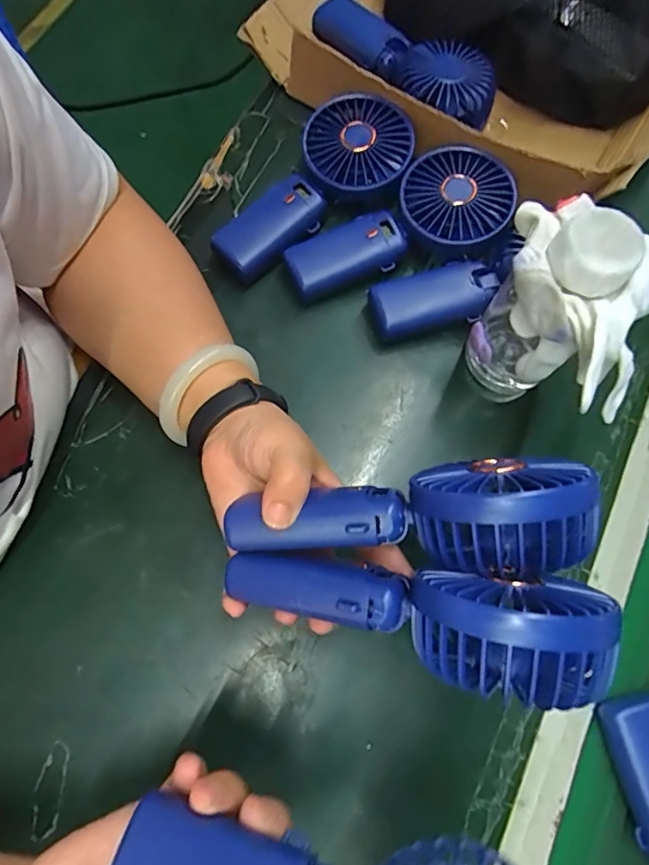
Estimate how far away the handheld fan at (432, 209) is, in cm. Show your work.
Edges: (284, 255), (516, 185)
True size ≈ 19.4 cm
Apparent size = √((516 - 284)² + (255 - 185)²) = 242 px
Focal length ≈ 510 px
Distance = focal length · true size / apparent size = 510 · 19.4 / 242 = 40.9 cm
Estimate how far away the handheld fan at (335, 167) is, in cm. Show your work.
Edges: (216, 254), (403, 113)
True size ≈ 18.8 cm
Apparent size = √((403 - 216)² + (254 - 113)²) = 234 px
Distance = focal length · true size / apparent size = 510 · 18.8 / 234 = 41.0 cm
